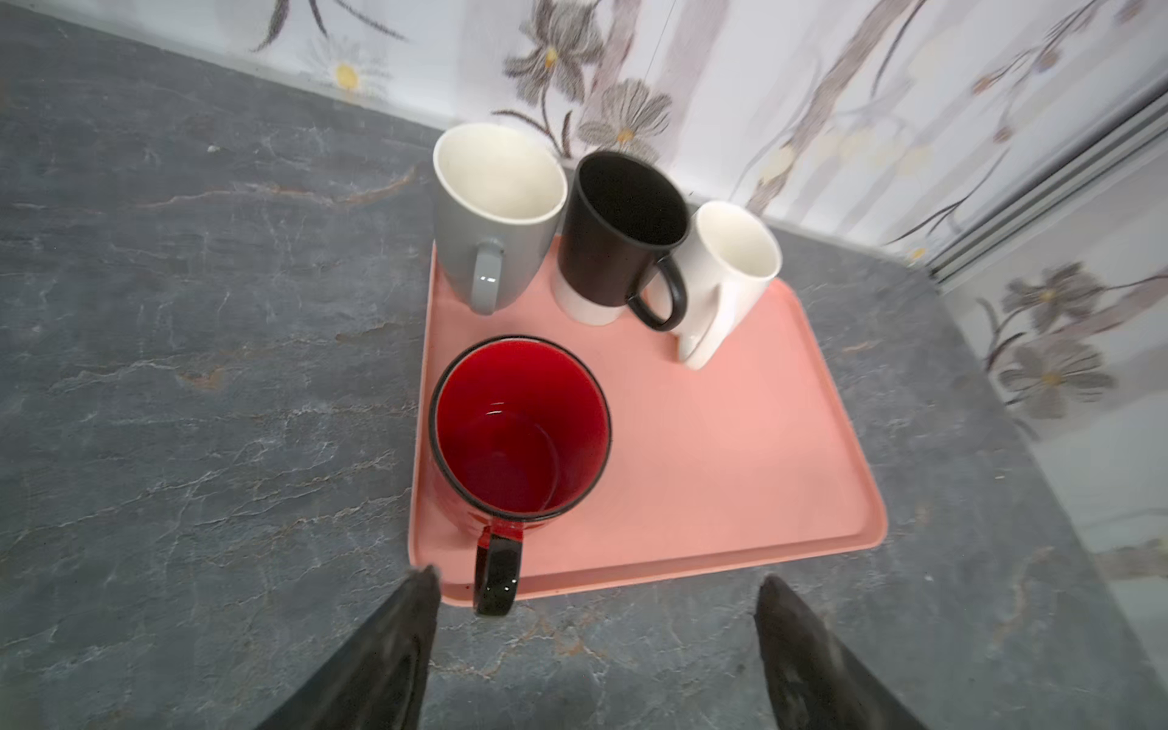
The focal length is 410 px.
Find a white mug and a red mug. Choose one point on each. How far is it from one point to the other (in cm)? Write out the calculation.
White mug: at (712, 257), depth ≈ 31.2 cm
Red mug: at (521, 421), depth ≈ 27.4 cm
Gap in the image plane ≈ 17.9 cm
Depth gap = 31.2 - 27.4 = 3.8 cm
Total distance = sqrt(gap in the image plane^2 + depth gap^2) = sqrt(17.9^2 + 3.8^2) = 18.3 cm
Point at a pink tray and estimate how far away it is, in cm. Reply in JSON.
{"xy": [736, 482], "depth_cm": 32.8}
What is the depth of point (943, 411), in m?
0.483
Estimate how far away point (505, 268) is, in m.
0.257
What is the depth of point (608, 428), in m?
0.210
